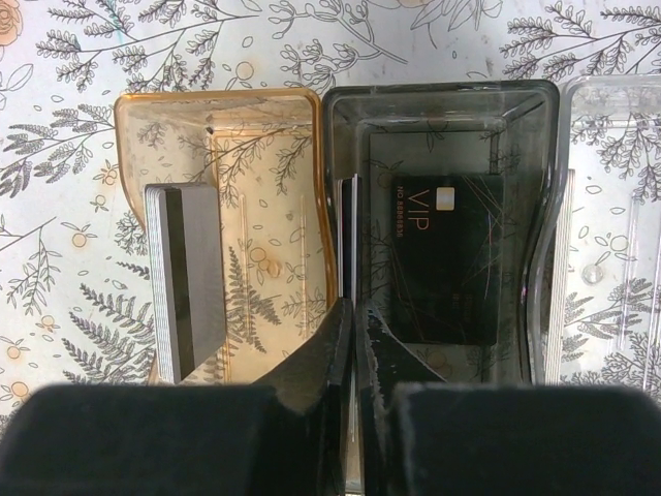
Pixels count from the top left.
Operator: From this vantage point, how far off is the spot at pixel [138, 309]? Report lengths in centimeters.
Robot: 26.0
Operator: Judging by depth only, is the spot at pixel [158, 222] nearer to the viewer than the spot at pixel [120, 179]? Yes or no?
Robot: yes
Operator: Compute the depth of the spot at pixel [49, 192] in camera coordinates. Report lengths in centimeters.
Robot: 25.8
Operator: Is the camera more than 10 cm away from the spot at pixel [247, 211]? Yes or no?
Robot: yes
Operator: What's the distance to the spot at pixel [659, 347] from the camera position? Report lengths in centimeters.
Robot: 21.0
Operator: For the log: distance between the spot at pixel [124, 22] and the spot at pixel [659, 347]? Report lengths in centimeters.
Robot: 31.5
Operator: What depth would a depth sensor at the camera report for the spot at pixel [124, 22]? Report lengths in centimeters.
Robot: 23.3
